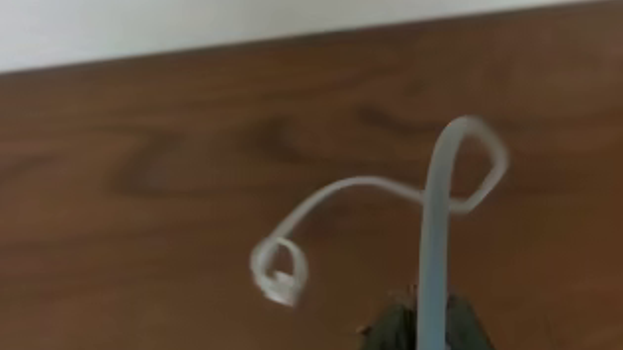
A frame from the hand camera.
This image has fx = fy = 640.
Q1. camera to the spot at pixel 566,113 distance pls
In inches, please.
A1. 19.0 in

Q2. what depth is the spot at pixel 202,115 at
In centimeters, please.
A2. 46.1 cm

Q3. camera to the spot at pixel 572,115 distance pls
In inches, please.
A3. 19.0 in

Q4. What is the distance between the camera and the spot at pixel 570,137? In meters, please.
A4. 0.474 m

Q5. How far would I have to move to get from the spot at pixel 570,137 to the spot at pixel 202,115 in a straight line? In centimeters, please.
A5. 27.5 cm

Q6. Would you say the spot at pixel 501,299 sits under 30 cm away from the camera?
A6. No

